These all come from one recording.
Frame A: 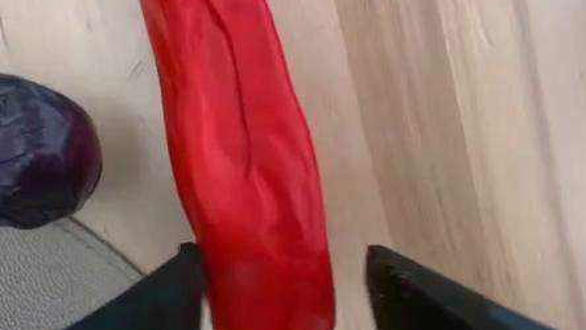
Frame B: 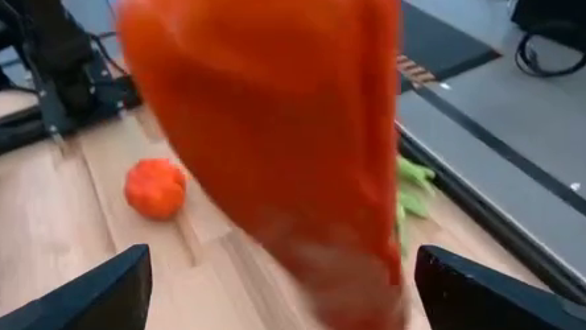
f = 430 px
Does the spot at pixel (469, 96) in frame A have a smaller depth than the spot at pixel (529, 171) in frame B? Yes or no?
yes
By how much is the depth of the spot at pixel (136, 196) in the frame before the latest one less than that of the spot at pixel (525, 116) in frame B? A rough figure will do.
77 inches
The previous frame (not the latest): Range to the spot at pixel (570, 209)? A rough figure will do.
5 inches
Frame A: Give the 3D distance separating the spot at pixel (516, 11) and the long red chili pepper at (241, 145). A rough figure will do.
4 inches
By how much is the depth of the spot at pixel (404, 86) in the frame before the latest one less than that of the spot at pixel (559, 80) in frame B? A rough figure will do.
86 inches
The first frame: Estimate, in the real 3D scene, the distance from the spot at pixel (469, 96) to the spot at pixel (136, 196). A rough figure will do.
4 inches
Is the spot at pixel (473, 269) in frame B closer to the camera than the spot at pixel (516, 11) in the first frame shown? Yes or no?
yes
